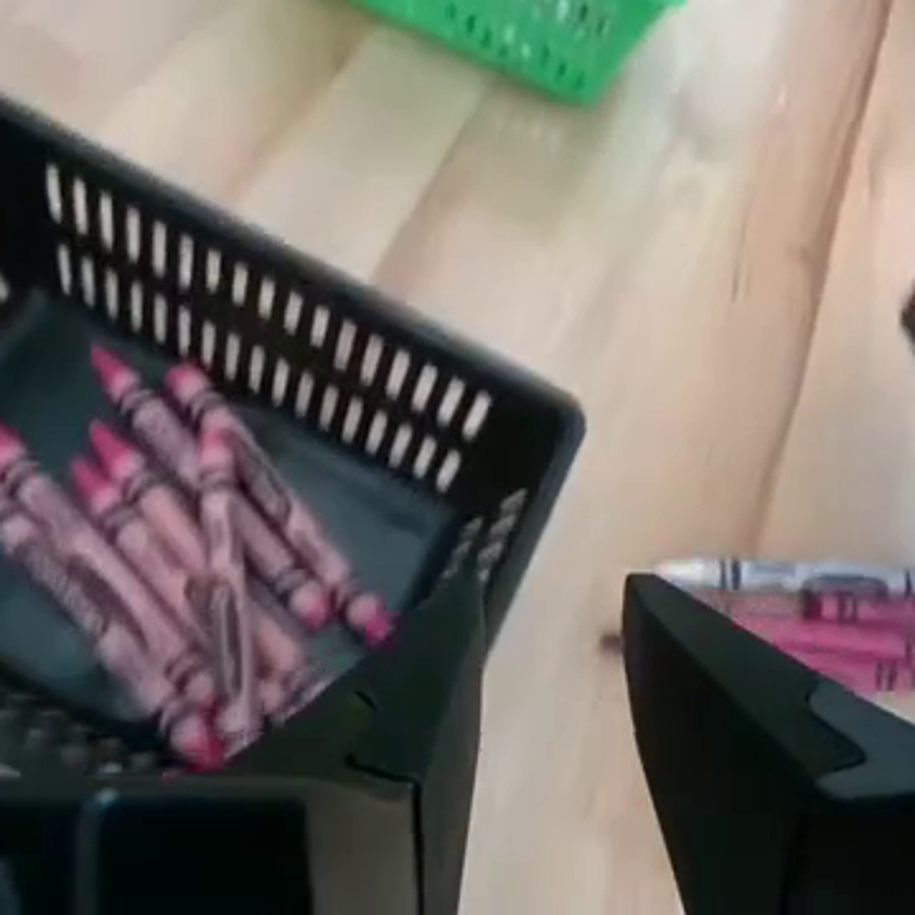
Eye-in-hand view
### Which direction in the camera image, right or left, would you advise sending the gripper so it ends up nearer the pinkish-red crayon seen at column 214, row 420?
Left

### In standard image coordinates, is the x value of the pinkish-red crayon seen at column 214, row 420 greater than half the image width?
No

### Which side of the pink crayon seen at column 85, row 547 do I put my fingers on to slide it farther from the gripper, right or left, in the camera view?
Right

